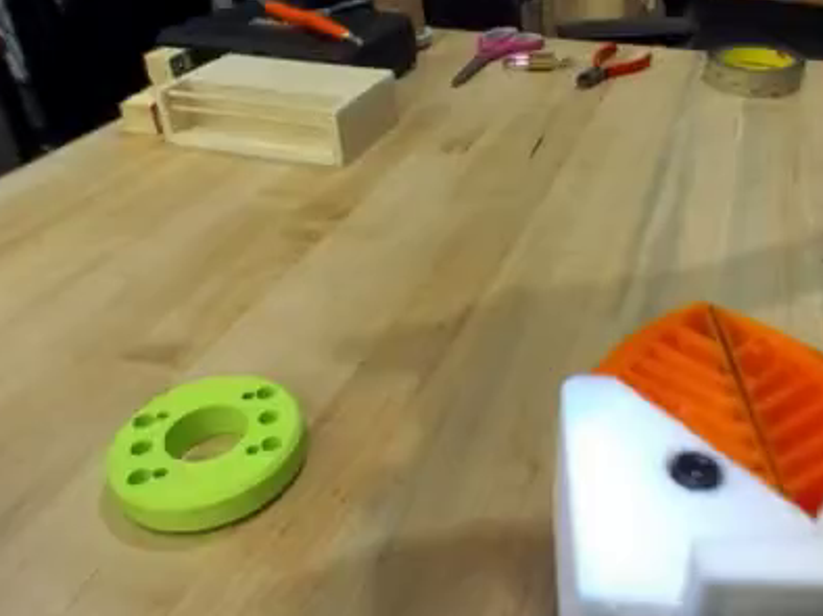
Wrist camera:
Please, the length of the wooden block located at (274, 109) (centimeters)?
21.5 cm
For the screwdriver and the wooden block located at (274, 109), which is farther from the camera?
the screwdriver
